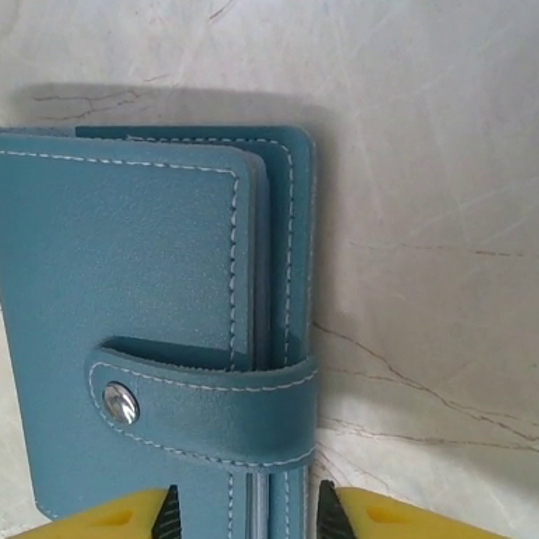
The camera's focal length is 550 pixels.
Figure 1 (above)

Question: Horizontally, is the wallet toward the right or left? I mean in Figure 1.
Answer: Left

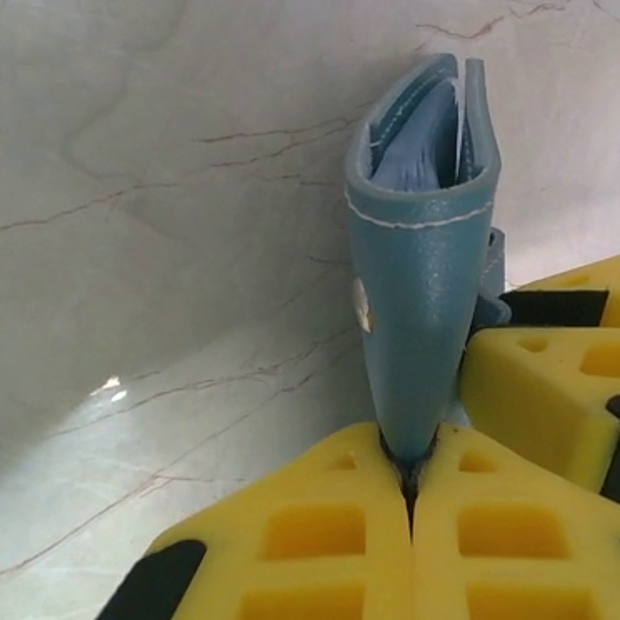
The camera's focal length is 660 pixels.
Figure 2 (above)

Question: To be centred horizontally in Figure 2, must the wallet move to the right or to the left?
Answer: Left

